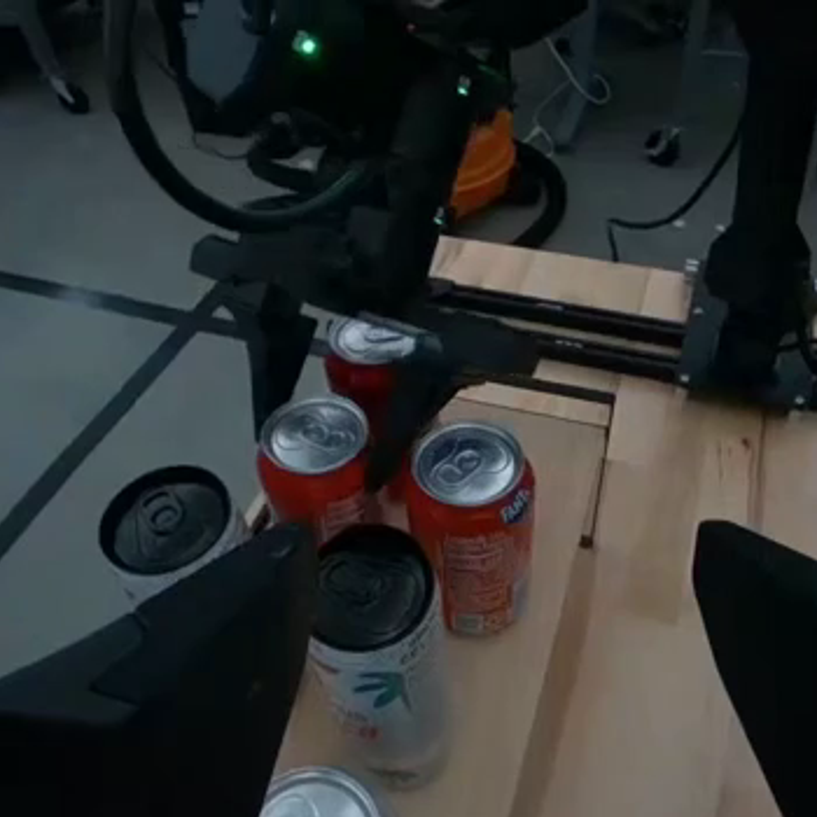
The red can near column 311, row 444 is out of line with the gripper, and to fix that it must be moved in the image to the right.
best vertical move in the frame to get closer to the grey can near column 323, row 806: down
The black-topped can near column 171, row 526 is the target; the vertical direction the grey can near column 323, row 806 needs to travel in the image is up.
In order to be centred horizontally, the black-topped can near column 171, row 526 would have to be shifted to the right.
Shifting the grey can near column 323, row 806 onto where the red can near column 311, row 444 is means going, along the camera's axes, 2.1 centimetres left, 12.3 centimetres up and 9.8 centimetres forward.
